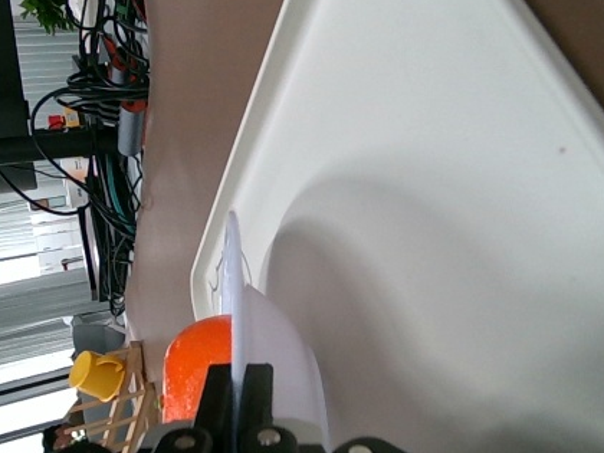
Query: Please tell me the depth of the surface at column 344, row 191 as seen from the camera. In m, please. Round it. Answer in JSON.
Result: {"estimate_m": 0.22}
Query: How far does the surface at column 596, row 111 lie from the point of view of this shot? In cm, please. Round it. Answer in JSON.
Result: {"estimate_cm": 12}
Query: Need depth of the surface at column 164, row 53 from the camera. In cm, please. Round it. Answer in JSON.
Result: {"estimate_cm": 48}
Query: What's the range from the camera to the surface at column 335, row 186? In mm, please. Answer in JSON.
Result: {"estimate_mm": 228}
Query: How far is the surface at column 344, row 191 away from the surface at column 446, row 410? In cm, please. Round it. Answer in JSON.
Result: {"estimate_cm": 9}
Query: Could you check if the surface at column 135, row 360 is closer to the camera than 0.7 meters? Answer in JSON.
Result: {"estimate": false}
